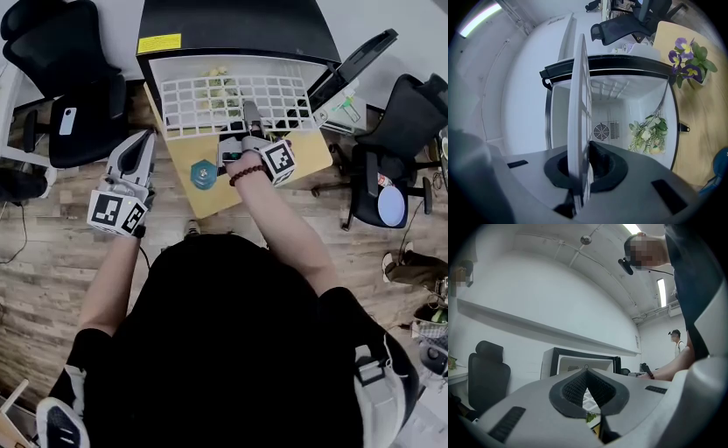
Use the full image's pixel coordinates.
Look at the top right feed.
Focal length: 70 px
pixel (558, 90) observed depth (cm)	21
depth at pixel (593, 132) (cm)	36
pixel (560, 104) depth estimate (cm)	22
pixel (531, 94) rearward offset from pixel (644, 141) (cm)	51
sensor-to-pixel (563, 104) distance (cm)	23
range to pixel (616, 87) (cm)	23
